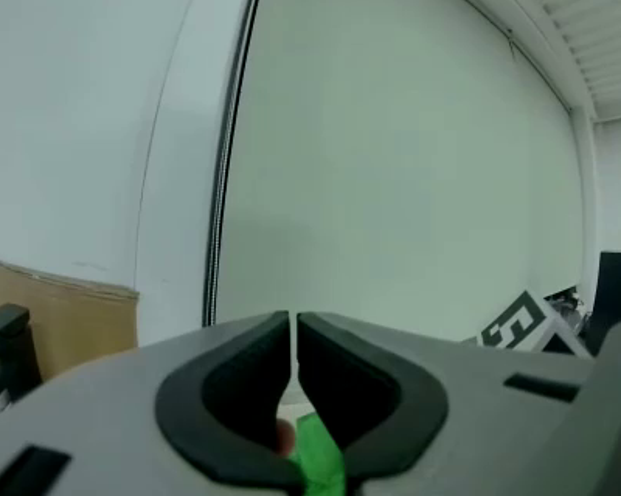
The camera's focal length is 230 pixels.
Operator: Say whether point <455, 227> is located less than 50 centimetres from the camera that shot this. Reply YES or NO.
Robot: NO.
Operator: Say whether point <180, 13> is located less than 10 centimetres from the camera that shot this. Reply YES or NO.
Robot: NO.
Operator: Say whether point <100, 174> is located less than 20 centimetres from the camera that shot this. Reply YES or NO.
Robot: NO.
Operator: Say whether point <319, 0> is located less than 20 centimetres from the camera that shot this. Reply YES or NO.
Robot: NO.
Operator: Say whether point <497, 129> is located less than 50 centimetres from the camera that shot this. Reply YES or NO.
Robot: NO.
